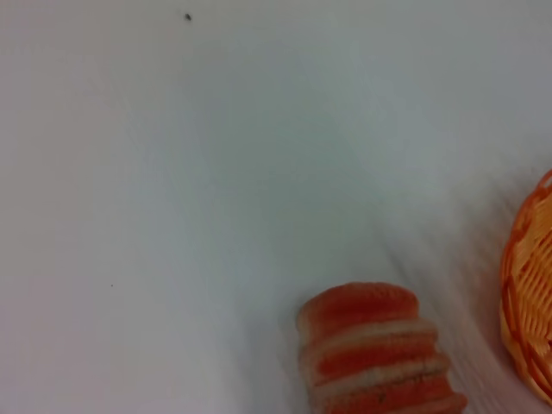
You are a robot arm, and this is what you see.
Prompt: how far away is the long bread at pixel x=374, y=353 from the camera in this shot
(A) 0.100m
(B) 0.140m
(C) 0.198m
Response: (C) 0.198m

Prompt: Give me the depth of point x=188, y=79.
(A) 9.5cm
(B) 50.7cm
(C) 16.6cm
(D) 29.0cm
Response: (D) 29.0cm

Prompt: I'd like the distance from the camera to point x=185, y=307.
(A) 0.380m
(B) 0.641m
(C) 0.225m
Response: (C) 0.225m

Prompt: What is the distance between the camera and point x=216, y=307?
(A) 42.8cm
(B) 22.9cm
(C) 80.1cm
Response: (B) 22.9cm

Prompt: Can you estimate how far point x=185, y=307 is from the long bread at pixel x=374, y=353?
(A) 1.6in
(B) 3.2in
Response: (B) 3.2in

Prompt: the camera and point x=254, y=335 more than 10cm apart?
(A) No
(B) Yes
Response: (B) Yes

